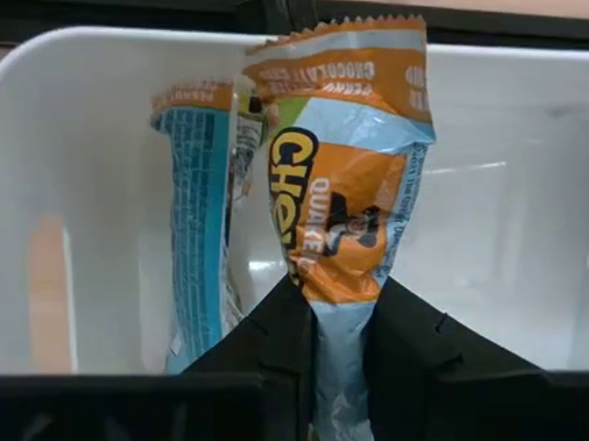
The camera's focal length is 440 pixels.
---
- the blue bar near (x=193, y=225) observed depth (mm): 128
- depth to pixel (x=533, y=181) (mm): 170
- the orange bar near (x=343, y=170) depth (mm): 78
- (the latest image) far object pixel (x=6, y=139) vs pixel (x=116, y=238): pixel (x=116, y=238)
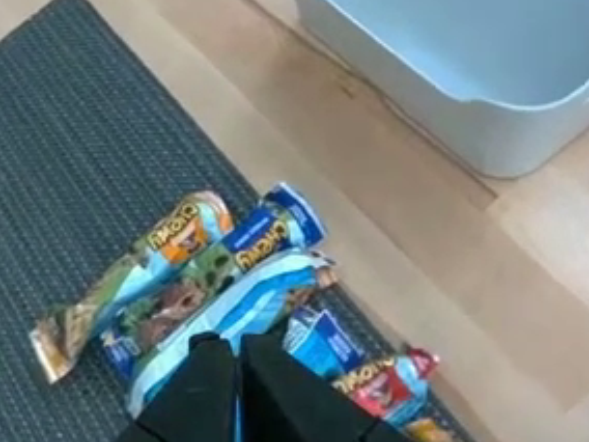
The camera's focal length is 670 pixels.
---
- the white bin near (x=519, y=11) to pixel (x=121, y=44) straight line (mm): 247
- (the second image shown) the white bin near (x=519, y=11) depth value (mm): 412
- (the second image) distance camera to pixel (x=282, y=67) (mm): 425
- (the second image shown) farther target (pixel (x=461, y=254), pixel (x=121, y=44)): pixel (x=121, y=44)
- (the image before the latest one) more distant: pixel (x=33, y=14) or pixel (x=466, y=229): pixel (x=466, y=229)
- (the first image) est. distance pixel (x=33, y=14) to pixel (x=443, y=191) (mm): 160
